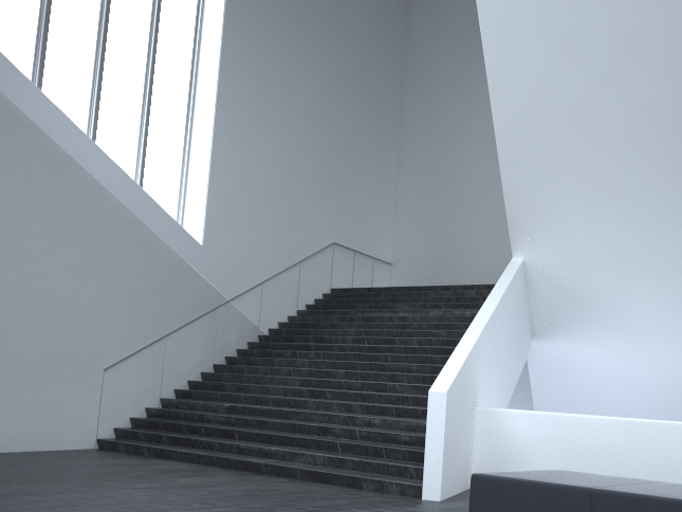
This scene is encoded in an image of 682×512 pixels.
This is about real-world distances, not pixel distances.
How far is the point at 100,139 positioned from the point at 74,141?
1.43 metres

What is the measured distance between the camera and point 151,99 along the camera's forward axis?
17.6 m

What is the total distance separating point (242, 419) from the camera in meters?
14.7

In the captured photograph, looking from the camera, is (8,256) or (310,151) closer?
(8,256)

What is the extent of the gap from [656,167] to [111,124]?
30.3ft

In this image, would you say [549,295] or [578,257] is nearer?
[578,257]

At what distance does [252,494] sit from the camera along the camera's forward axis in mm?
10341

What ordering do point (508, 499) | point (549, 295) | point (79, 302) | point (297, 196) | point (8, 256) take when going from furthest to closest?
point (297, 196)
point (549, 295)
point (79, 302)
point (8, 256)
point (508, 499)

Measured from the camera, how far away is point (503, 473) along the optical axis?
8.11 meters

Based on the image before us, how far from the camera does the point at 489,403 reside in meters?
13.6

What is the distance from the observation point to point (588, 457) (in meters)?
11.3

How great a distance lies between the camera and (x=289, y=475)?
40.6 ft

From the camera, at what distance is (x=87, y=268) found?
15.2 metres

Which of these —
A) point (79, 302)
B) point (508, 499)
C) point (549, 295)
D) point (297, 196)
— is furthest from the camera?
point (297, 196)

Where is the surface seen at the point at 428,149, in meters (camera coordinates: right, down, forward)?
(2.37, -2.87, 25.27)

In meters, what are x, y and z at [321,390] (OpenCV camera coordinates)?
(-0.30, 2.17, 15.13)

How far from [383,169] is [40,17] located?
11.6 meters

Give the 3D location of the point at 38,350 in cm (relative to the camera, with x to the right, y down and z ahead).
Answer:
(-447, 141, 1431)

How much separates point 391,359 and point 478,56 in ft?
37.1

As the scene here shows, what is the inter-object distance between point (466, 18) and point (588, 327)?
37.5 ft

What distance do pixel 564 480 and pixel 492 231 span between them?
16018 mm

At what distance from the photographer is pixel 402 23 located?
26.2m

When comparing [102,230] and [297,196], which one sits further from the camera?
[297,196]
